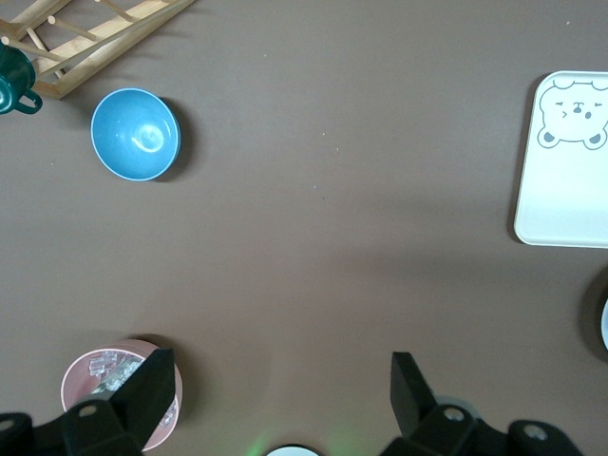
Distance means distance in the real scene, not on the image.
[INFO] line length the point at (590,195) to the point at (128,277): 79.0 cm
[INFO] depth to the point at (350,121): 58.3 cm
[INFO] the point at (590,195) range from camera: 58.6 cm
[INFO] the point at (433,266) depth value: 62.6 cm
